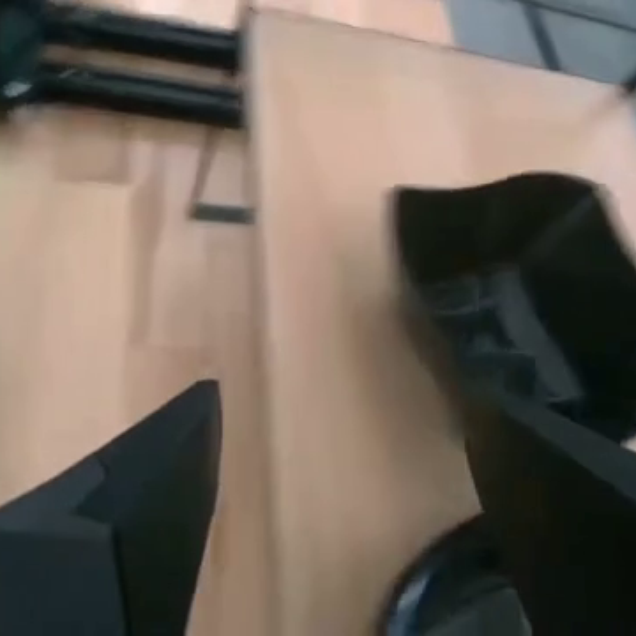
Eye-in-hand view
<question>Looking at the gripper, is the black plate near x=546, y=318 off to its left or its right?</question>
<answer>Relative to my fingers, the black plate near x=546, y=318 is on my right.</answer>
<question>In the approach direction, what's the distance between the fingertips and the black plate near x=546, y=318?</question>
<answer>The forward distance from the fingertips along the approach axis to the black plate near x=546, y=318 is 9.7 cm.</answer>
